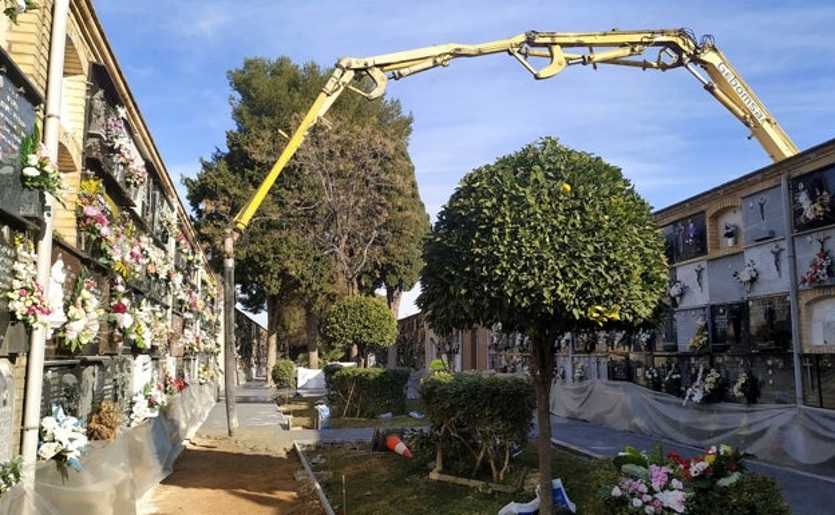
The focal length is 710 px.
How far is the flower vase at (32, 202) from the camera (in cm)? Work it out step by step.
Edge pixels: (33, 189), (34, 220)
Real size ≈ 24.8 cm
Size in the image = √((34 - 33)² + (220 - 189)²) = 31 px
Depth = focal length · real size / size in the image = 710 · 24.8 / 31 = 568.0 cm
